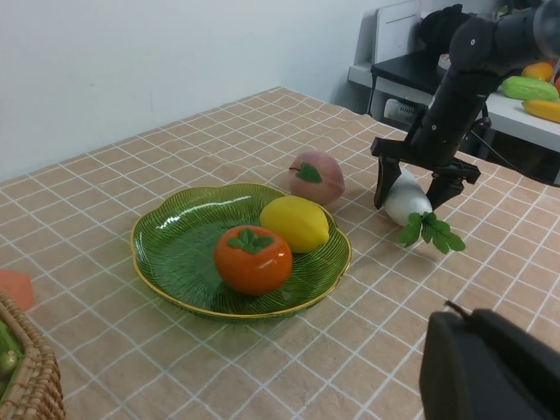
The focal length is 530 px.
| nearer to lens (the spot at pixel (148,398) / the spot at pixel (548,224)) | spot at pixel (148,398) |
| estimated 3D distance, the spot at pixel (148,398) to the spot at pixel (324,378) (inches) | 6.3 |
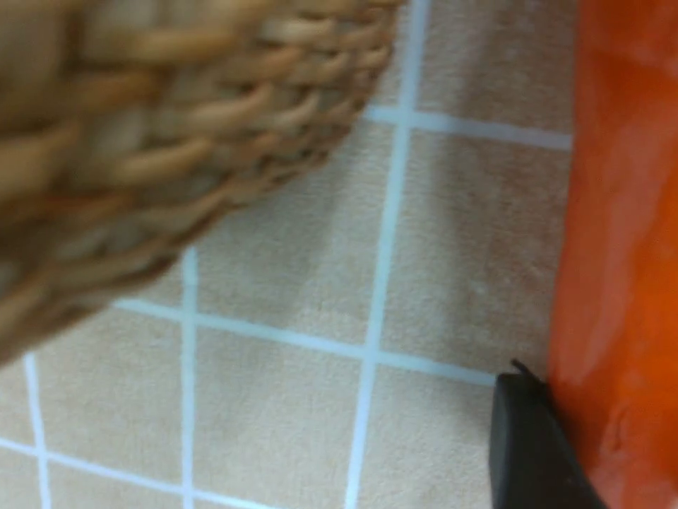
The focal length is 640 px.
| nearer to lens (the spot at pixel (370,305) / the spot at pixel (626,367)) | spot at pixel (626,367) |
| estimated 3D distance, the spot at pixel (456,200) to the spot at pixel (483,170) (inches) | 0.3 |
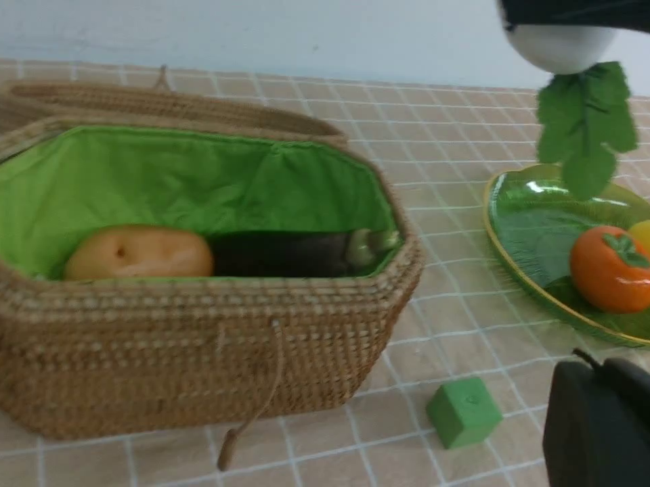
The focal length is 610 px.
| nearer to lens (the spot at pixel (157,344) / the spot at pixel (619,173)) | spot at pixel (157,344) |
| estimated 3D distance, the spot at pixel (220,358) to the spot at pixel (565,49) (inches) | 9.1 |
